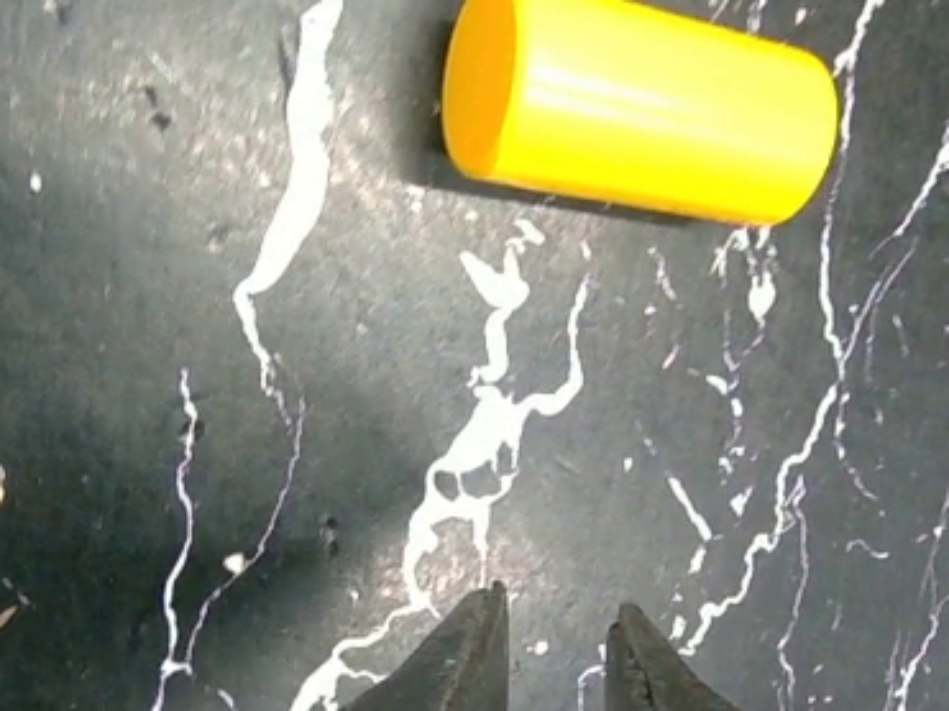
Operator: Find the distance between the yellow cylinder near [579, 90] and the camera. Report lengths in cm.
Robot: 14.1 cm
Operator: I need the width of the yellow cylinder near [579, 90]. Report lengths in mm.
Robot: 28 mm
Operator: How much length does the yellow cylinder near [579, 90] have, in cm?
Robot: 6.3 cm
